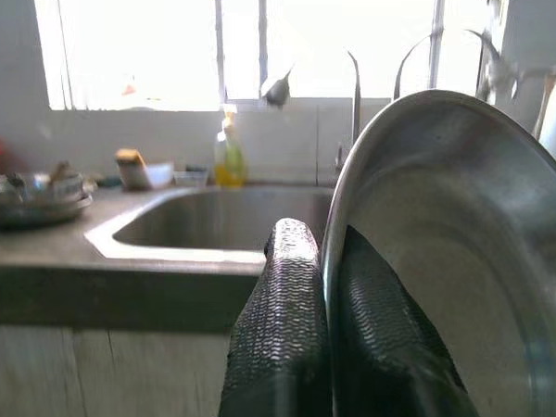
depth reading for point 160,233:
74.8 centimetres
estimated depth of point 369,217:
13.9 centimetres
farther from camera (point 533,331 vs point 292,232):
Point 533,331
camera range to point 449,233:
16.5 centimetres
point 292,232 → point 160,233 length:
70.3 centimetres
